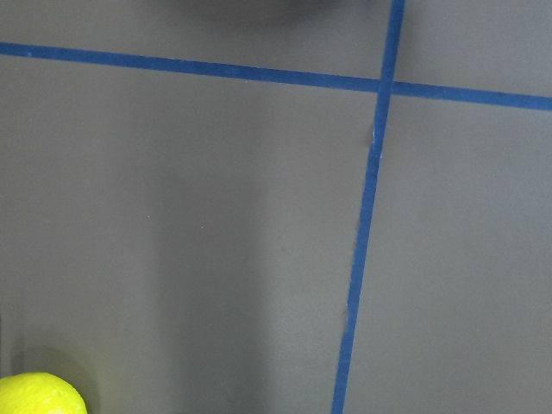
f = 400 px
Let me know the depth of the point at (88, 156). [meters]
roughly 0.336 meters
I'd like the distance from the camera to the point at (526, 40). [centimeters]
roughly 30.5 centimeters
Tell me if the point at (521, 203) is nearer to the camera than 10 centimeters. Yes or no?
no
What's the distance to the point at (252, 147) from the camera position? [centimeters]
roughly 32.7 centimeters
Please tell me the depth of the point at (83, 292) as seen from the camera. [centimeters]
roughly 35.1 centimeters
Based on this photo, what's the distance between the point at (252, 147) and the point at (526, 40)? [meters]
roughly 0.228 meters
